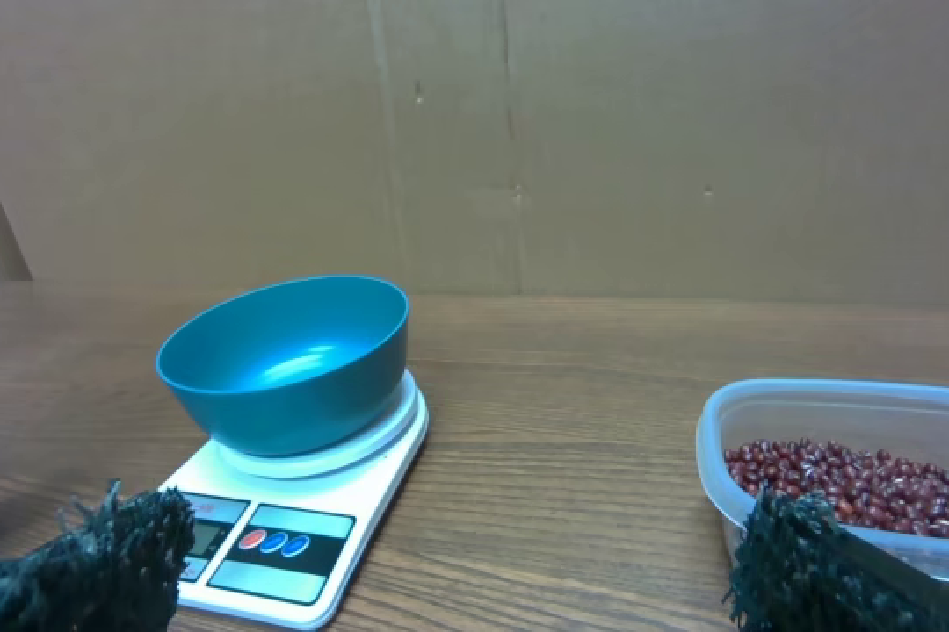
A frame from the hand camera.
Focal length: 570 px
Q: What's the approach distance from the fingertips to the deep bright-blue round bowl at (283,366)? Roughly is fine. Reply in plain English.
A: In the pointing direction, the distance still to close between the jaws and the deep bright-blue round bowl is 13 inches.
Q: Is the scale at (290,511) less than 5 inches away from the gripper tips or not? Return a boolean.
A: false
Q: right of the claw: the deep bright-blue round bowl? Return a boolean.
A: false
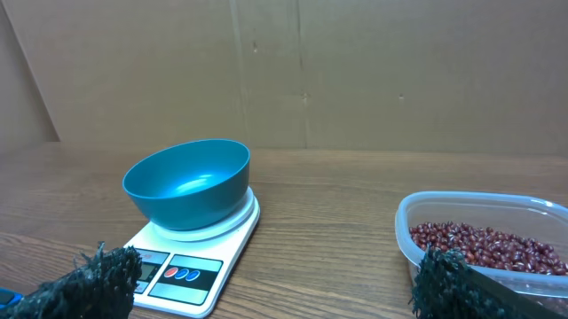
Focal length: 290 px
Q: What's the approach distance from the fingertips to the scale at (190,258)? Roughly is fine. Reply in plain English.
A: In the pointing direction, the distance still to close between the jaws and the scale is 7 inches.
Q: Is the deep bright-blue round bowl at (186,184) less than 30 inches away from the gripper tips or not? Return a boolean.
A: true
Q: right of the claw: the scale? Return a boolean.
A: false
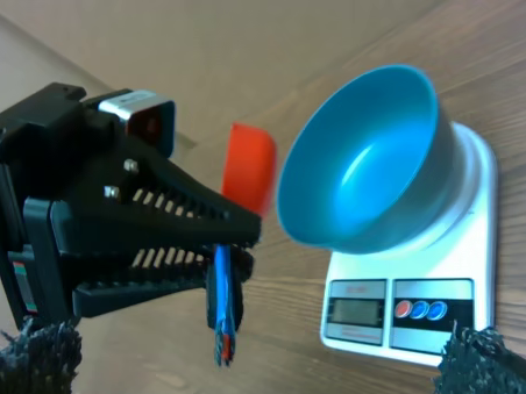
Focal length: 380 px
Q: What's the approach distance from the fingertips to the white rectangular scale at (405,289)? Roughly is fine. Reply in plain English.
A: In the pointing direction, the distance still to close between the jaws and the white rectangular scale is 7 inches.
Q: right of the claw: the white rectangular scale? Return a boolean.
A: true
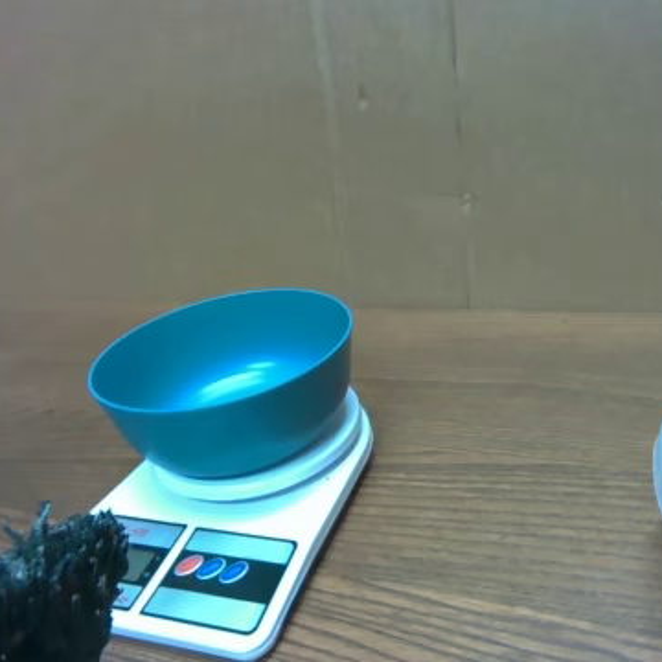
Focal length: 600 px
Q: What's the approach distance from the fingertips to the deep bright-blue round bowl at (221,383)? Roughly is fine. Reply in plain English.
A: In the pointing direction, the distance still to close between the jaws and the deep bright-blue round bowl is 13 inches.
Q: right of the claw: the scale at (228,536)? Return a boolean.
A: false
